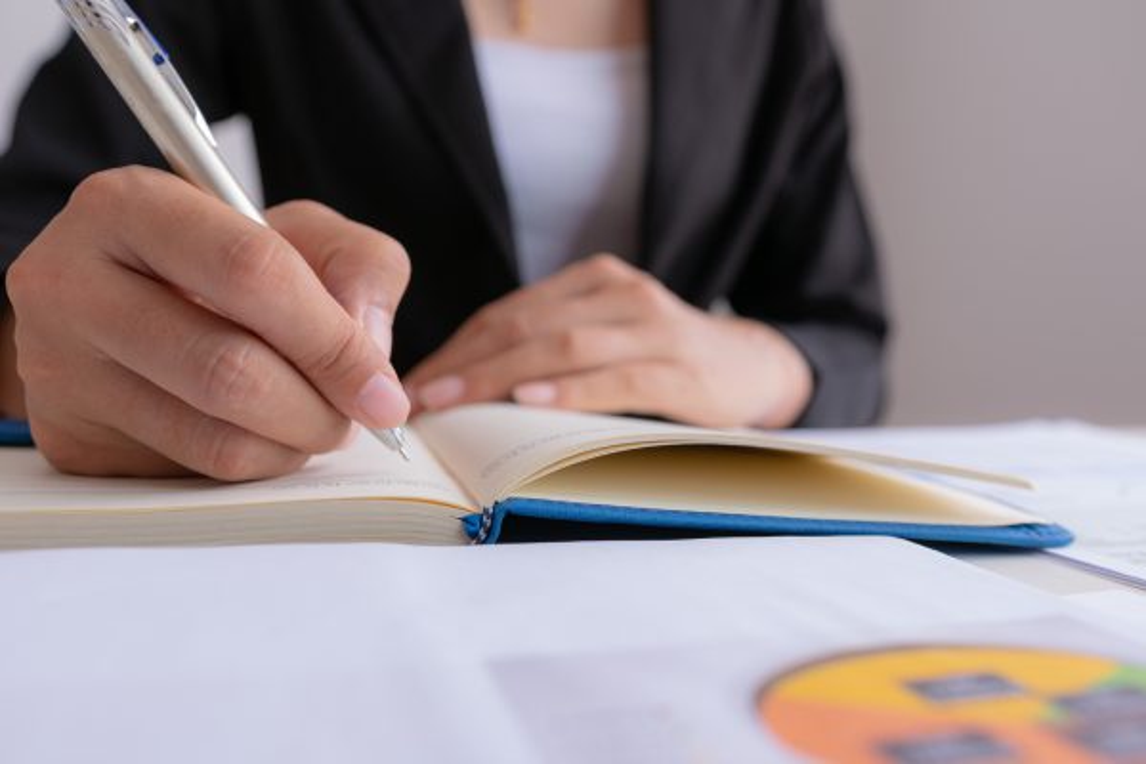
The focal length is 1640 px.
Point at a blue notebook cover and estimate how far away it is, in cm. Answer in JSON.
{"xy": [734, 522], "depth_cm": 35.6}
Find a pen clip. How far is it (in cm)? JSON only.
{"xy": [169, 75], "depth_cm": 36.5}
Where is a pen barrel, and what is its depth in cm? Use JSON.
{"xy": [170, 123], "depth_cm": 36.4}
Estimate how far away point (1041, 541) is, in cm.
37.1
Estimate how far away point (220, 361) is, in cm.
35.9
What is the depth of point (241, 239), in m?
0.350
